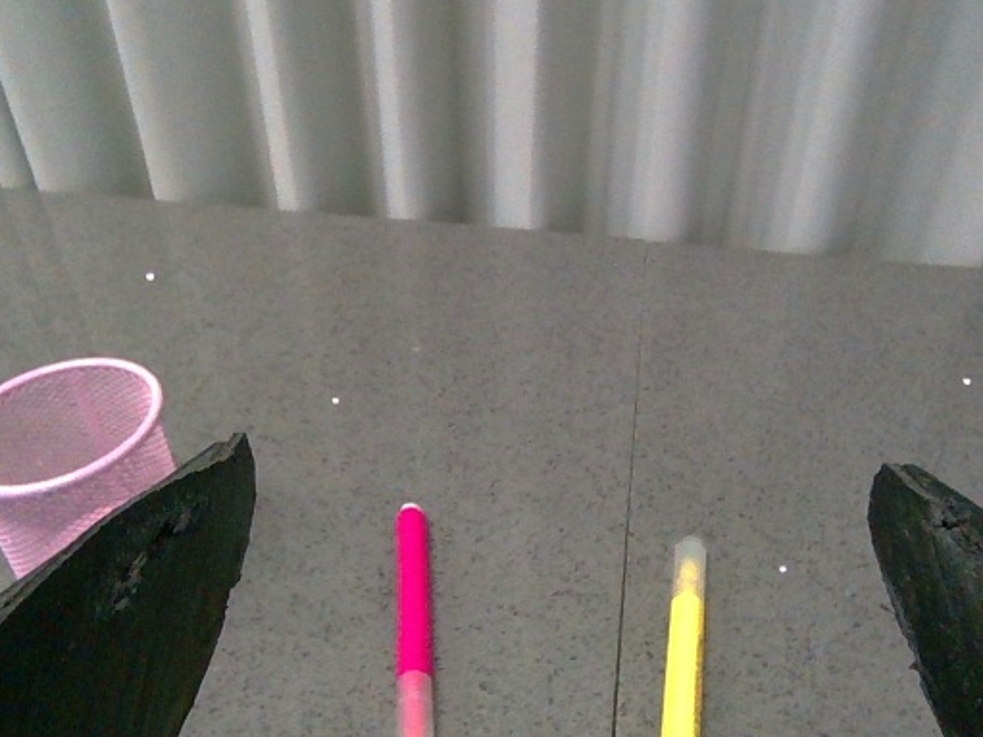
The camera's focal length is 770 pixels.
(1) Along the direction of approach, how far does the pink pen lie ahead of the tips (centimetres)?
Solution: 14.6 cm.
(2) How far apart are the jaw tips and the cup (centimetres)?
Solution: 34.4 cm.
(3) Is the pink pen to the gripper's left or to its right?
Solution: Left.
